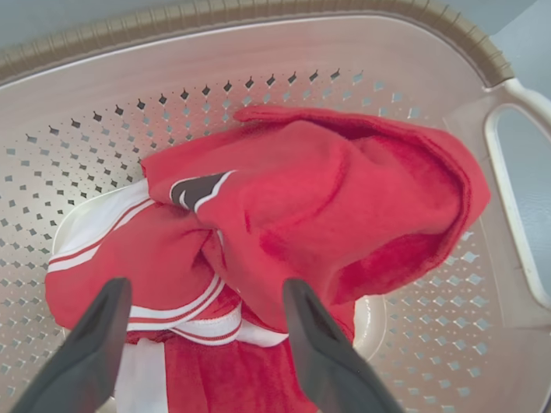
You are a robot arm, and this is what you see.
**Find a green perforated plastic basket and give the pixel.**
not in the image

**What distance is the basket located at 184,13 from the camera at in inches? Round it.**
6 in

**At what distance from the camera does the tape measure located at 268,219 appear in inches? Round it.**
can't see any tape measure

